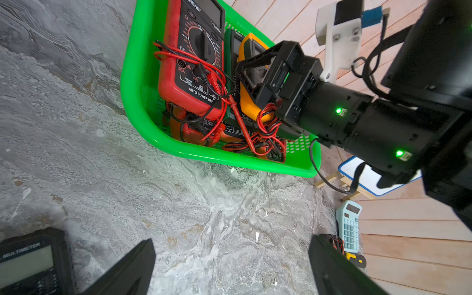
Prompt: Is the strip of image to the left of the basket at (150,10) narrower than the strip to its right?
a. yes b. no
Response: a

Prompt: To switch this shot from landscape to portrait, suppose you rotate it a quarter turn to the right, clockwise. Would the black multimeter at (40,248) then sit above or below the red multimeter at (194,33)?
a. below b. above
Response: b

Prompt: Sweeping your gaze from the left side of the picture, which of the black multimeter at (40,248) or the red multimeter at (194,33) would you notice earlier?
a. the red multimeter b. the black multimeter
Response: b

Prompt: Would a stick that only spans the distance from the camera to the black multimeter at (40,248) be long enough to touch the yellow multimeter at (253,46) from the camera?
a. no b. yes
Response: a

